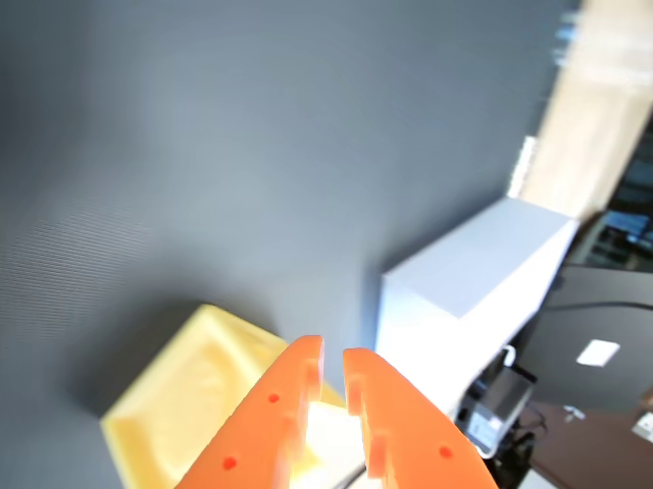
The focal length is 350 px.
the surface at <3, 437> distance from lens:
6.2 inches
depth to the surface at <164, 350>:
7.6 inches
